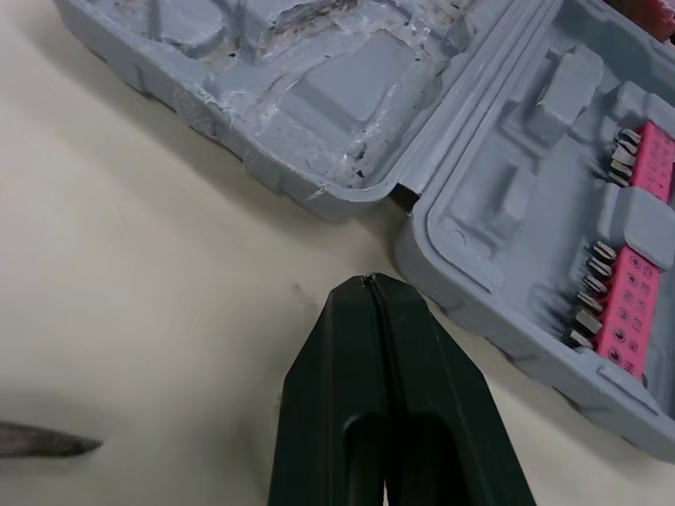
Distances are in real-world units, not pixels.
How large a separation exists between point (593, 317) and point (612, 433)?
0.037 meters

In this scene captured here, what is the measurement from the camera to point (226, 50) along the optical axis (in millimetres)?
146

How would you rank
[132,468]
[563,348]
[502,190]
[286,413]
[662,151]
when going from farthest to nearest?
[662,151]
[502,190]
[563,348]
[132,468]
[286,413]

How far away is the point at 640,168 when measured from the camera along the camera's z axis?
6.69 inches

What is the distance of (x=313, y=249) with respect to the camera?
0.131 metres

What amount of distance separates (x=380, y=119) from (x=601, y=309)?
102 millimetres

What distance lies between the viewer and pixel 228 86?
0.461 ft

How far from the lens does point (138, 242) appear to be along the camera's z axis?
11.9 centimetres

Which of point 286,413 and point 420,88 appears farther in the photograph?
point 420,88

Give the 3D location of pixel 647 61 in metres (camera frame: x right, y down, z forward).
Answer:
(0.157, -0.097, 0.202)

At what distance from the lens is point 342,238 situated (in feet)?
0.441

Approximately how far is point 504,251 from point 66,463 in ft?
0.451

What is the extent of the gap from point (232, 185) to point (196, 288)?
0.036m

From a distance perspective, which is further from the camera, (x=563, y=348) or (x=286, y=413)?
(x=563, y=348)

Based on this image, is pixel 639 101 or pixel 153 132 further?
pixel 639 101

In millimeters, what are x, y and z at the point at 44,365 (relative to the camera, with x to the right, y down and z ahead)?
(-71, 27, 101)

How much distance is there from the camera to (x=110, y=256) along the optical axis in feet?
0.380

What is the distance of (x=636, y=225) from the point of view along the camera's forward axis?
154 millimetres

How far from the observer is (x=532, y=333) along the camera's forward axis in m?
0.119

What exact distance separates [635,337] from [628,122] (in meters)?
0.112

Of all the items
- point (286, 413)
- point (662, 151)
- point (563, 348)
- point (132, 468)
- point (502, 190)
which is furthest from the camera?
point (662, 151)

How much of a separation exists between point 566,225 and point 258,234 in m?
0.116

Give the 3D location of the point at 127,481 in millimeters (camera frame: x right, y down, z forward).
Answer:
(-49, 53, 96)
